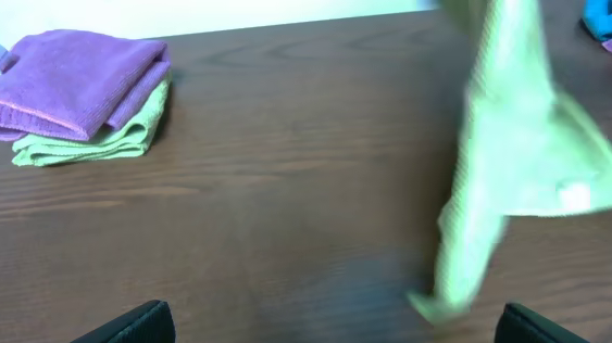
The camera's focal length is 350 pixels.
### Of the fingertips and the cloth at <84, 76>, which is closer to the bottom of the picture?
The fingertips are nearer the bottom of the picture than the cloth at <84, 76>.

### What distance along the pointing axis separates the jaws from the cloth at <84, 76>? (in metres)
The fingertips would draw even with the cloth at <84, 76> after a forward move of 0.280 metres.

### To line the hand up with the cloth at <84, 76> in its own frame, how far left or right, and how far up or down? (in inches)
The in-plane displacement from the gripper axis to the cloth at <84, 76> amounts to 9.4 inches to the left and 1.1 inches up.

